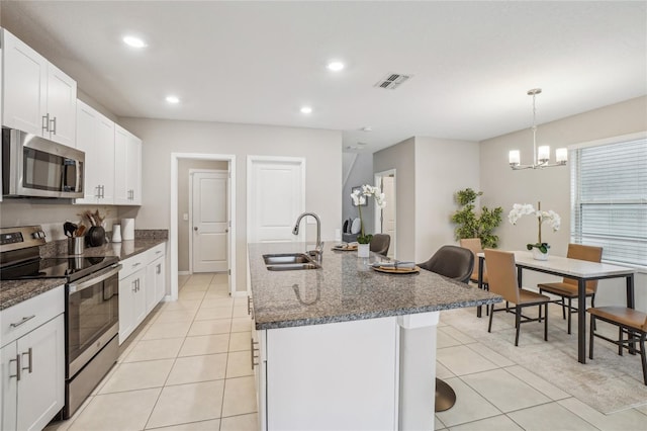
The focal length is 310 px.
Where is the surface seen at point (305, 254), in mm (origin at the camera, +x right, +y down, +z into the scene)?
(-152, 334, 2699)

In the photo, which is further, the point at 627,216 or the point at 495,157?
the point at 495,157

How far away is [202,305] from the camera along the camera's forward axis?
4234 millimetres

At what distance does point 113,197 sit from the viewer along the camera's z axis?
347 cm

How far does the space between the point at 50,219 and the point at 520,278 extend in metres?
4.85

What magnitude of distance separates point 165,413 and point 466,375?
85.7 inches

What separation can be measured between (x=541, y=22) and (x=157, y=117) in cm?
438

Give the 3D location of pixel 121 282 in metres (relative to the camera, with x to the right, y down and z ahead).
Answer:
(-1.77, 0.59, 2.76)

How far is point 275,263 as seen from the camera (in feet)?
8.79

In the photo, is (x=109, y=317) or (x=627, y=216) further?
(x=627, y=216)

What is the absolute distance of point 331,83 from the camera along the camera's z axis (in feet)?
10.5

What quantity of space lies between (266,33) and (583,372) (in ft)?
11.8

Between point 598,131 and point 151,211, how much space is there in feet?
19.5

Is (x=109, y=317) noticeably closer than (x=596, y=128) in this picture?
Yes

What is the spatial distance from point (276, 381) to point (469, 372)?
6.25 feet

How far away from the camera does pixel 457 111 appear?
412 cm

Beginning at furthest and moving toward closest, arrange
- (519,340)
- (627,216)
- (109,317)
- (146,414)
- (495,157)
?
(495,157)
(627,216)
(519,340)
(109,317)
(146,414)

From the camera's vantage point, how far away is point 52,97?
7.61 feet

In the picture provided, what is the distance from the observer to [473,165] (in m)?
5.91

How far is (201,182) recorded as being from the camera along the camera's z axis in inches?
244

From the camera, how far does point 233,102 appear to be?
12.3 ft

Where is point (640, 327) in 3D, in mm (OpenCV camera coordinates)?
(2336, 823, 2320)

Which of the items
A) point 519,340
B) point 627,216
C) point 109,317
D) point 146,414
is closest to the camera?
point 146,414
